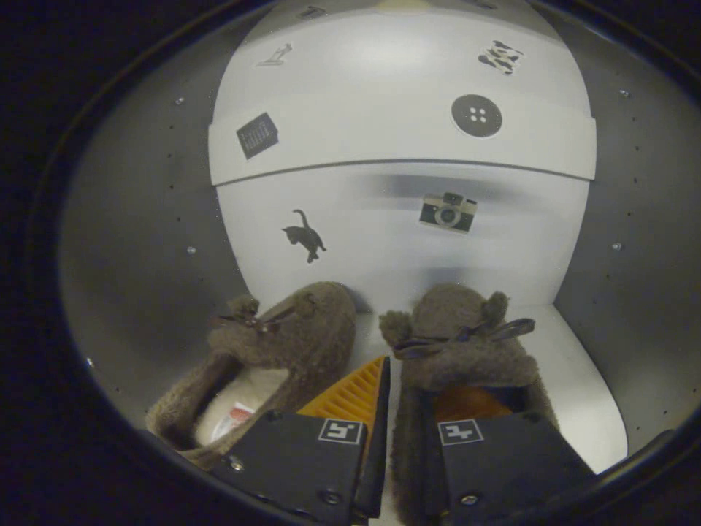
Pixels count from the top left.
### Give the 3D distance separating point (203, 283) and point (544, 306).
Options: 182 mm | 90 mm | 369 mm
369 mm

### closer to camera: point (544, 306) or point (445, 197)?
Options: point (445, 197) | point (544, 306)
point (445, 197)

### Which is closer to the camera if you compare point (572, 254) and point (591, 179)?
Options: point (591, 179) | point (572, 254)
point (591, 179)

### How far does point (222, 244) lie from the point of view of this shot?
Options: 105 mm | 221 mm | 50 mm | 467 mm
221 mm

